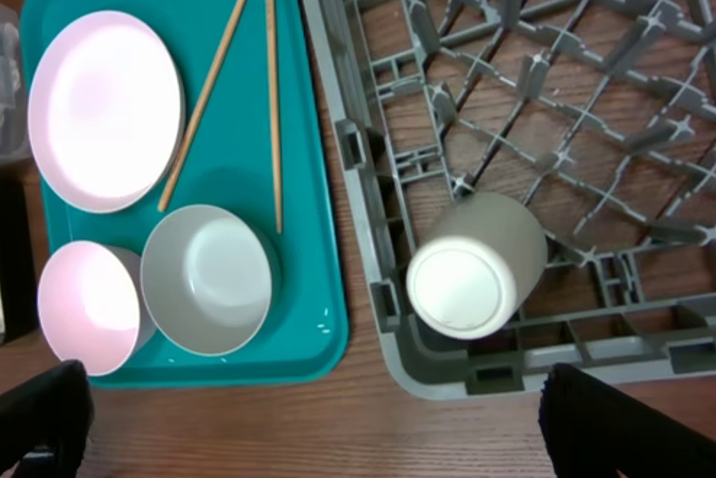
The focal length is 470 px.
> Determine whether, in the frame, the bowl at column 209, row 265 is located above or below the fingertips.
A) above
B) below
A
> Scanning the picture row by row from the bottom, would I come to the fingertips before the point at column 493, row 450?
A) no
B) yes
A
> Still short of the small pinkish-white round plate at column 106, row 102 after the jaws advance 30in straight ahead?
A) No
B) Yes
A
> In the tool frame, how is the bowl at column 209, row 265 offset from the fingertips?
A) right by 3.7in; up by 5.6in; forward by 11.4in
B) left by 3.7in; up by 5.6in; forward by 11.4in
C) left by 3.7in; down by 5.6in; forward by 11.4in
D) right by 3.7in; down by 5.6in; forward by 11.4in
C
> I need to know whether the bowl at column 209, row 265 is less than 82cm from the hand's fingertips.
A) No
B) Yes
B
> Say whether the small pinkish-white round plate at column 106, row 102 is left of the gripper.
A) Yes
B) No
A
